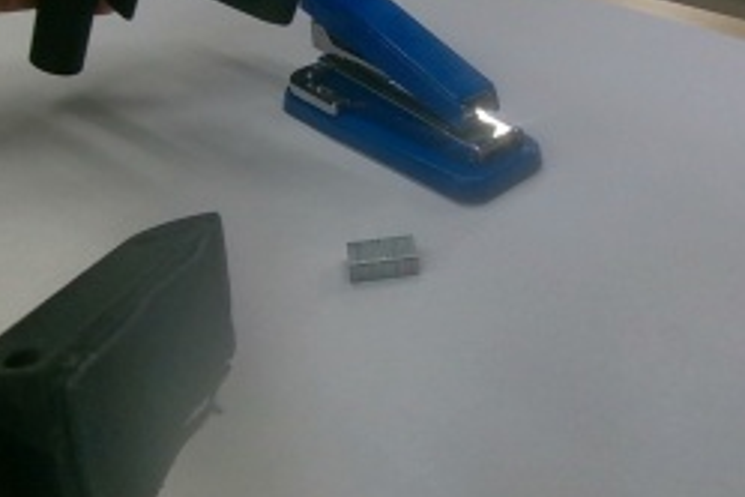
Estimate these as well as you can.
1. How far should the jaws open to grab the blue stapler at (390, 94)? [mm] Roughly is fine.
57 millimeters
